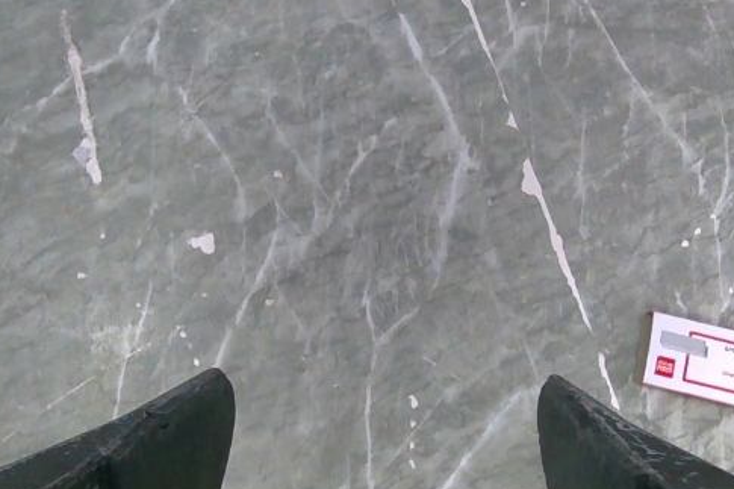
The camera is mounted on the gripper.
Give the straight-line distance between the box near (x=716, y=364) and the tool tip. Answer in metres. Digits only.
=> 0.247
